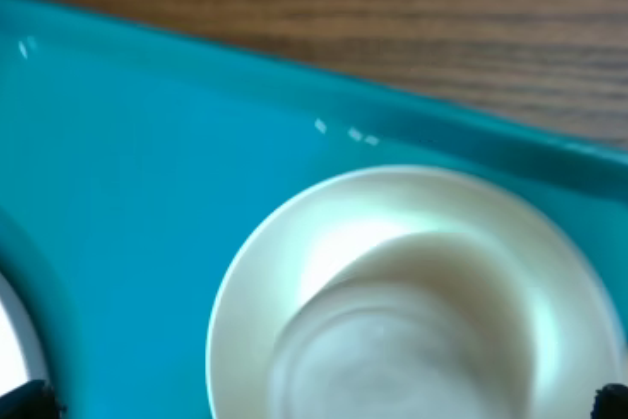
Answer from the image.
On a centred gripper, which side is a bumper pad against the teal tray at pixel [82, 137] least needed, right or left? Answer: right
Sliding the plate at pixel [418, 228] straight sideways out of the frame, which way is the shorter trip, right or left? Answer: right
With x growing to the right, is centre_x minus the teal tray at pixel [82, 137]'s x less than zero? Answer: no
